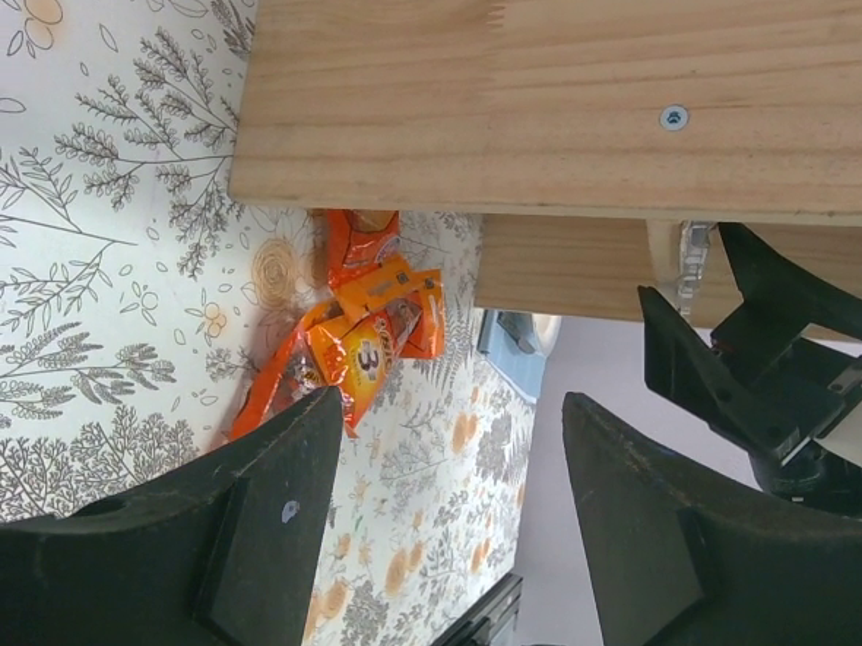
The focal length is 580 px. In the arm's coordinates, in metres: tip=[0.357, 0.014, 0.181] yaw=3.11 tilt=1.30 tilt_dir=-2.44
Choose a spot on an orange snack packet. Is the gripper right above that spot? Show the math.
Orange snack packet: at (365, 236)
Where the gripper would land: (34, 351)
Offset right in the picture ≈ 0.192 m
Offset up in the picture ≈ 0.040 m
Picture right, in the arm's axes = (cos(yaw), sin(yaw)) = (cos(3.11), sin(3.11)) = (-1.000, 0.032)
Picture up, in the arm's axes = (-sin(yaw), cos(yaw)) = (-0.032, -1.000)
Move = offset right × picture right + offset up × picture up = 0.192 × (-1.000, 0.032) + 0.040 × (-0.032, -1.000) = (-0.193, -0.034) m
Goal = tip + move = (0.357, 0.014) + (-0.193, -0.034) = (0.164, -0.020) m
Distance to move = √((-0.193)² + (-0.034)²) = 0.196 m
Lined up (within 0.02 m)? 0.196 ≥ 0.02, so no
